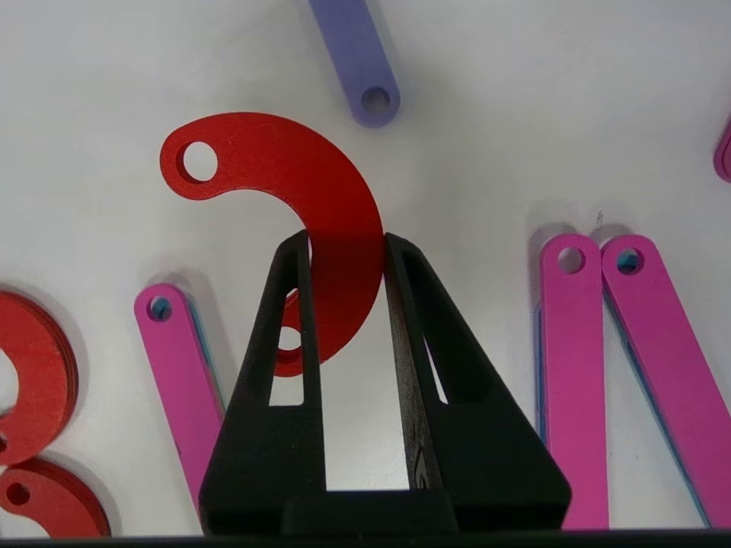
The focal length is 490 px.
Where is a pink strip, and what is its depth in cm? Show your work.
Position in the image: (674, 370)
Endpoints: (652, 401), (712, 375)
Apparent size = √((712 - 652)² + (401 - 375)²) = 65 px
Real size ≈ 2.1 cm
Depth = focal length · real size / apparent size = 490 · 2.1 / 65 = 15.8 cm
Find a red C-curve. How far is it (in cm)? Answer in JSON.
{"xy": [278, 160], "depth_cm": 12.6}
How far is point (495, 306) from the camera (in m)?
0.183
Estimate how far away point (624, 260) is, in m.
0.174
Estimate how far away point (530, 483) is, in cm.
6.7
